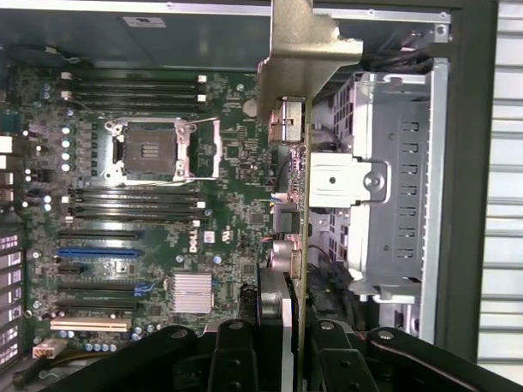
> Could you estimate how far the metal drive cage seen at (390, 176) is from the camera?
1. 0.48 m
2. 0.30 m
2
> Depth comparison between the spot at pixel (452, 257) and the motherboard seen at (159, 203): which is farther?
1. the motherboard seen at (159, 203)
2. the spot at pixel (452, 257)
1
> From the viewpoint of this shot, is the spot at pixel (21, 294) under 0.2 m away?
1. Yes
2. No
2
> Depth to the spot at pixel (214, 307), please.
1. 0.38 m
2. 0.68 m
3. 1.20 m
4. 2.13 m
1
